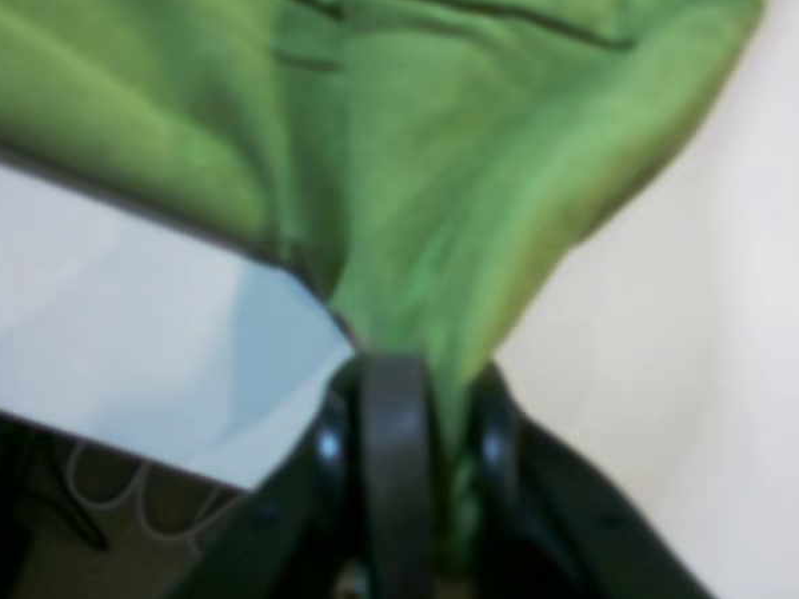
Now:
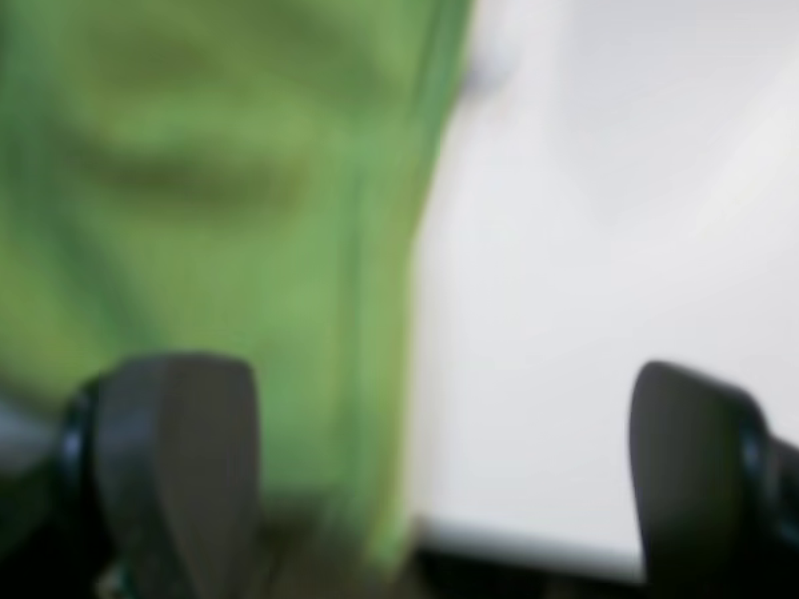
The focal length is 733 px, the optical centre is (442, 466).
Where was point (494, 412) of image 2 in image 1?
[771, 494]
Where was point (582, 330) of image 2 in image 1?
out of view
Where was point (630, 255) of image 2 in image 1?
out of view
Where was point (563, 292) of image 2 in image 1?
out of view
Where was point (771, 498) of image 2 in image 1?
on the gripper
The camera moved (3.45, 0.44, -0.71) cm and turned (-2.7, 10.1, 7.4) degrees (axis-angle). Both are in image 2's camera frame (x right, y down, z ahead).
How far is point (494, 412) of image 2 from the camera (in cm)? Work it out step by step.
Match in image 1: (771, 494)
Lens distortion: small
Without the rotation = (771, 494) rotated by (2.7, -10.1, -7.4) degrees = (625, 427)
Shift in x = 625 − 494 = 131 px
Pixels from centre = 625 − 442 = 183 px
Depth = (focal length × move right − pixels from centre × move ahead) / shift = (733 × 3.45 − 183 × (-0.71)) / 131 = (2528.85 − (-129.93)) / 131 = 2658.78 / 131 = 20.3 cm
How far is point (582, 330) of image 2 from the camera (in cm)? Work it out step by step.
Match in image 1: out of view, so can't triangulate
Depth ≈ 20.8 cm
